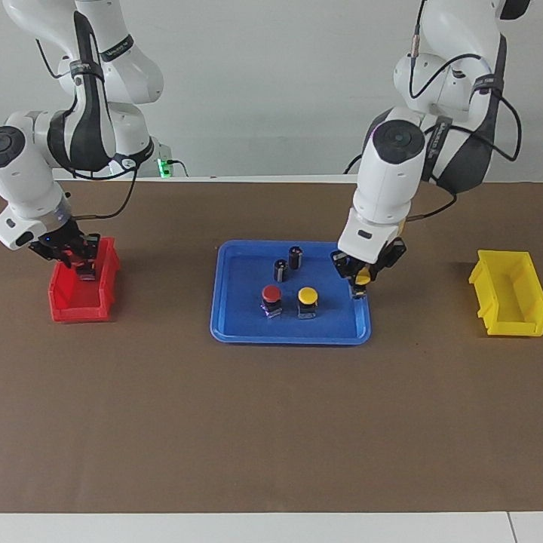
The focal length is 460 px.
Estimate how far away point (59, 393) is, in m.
0.90
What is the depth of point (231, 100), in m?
1.75
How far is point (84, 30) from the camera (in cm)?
75.9
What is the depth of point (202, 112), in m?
1.78
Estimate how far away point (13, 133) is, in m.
0.70
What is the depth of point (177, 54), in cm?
160.0
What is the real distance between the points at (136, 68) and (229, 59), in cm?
63.0
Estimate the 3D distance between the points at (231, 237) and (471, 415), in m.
0.65
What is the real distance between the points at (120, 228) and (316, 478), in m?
0.73
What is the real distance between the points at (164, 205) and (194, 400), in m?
0.53
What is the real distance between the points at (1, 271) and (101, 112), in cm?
51.1
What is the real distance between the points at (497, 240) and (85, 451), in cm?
102.0
